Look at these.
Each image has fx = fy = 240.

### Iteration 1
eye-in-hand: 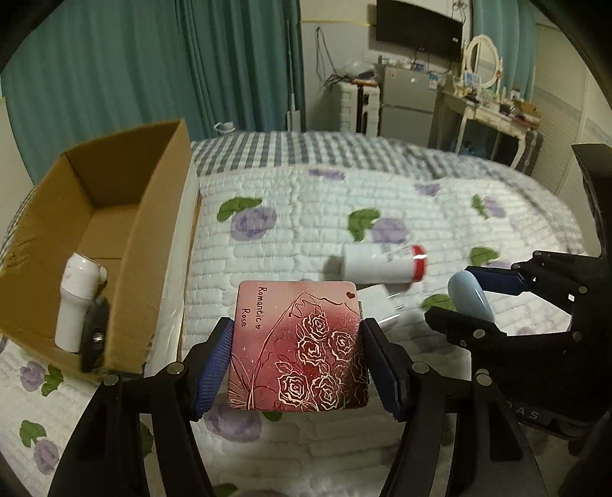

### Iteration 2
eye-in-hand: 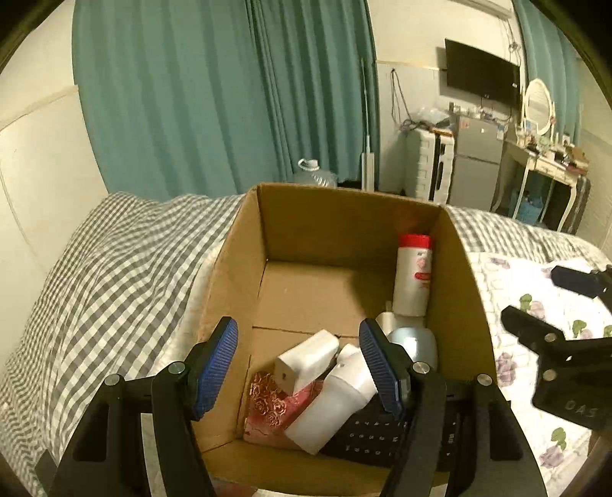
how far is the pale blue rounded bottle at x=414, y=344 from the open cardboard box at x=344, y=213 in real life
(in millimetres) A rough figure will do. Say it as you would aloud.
one hundred thirty-five millimetres
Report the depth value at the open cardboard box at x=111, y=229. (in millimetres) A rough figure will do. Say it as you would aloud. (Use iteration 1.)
two hundred thirty millimetres
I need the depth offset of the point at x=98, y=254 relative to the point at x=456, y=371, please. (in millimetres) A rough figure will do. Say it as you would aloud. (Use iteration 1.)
fifty-six millimetres
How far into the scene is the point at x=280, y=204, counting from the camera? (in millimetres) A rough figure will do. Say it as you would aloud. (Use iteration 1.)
two hundred forty-nine millimetres
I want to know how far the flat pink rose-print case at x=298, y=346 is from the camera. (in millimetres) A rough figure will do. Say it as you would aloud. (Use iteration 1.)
one hundred nine millimetres
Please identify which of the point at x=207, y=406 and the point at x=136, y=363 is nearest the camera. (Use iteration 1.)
the point at x=207, y=406
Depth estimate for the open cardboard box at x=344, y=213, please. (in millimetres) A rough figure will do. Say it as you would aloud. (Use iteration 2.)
two hundred sixteen millimetres
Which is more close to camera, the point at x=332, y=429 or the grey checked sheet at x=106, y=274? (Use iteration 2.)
the point at x=332, y=429
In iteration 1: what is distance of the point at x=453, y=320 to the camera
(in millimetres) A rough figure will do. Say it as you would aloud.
one hundred nineteen millimetres
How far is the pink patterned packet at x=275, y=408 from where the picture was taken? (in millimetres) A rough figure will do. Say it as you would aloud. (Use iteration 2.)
one hundred seventy-six millimetres
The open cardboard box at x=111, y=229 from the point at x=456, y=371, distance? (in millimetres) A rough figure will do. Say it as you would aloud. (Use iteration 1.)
four hundred nine millimetres
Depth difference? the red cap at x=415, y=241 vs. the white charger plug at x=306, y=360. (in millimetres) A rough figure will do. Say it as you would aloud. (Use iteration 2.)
twenty-nine millimetres
